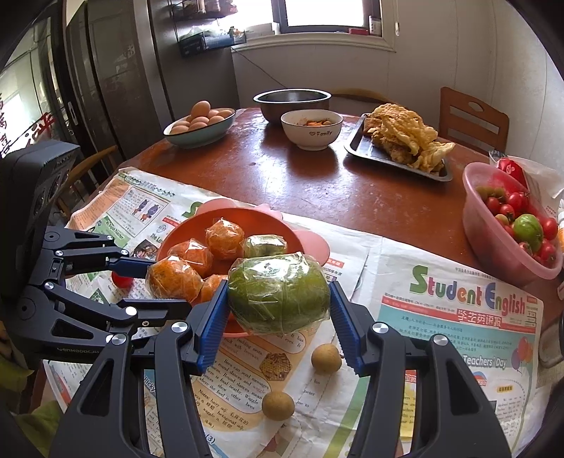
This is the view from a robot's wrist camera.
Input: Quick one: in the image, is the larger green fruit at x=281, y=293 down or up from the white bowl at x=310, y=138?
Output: down
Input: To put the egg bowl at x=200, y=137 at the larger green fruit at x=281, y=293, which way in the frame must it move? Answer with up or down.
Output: down
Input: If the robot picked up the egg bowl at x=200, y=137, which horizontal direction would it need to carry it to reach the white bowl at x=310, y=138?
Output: right
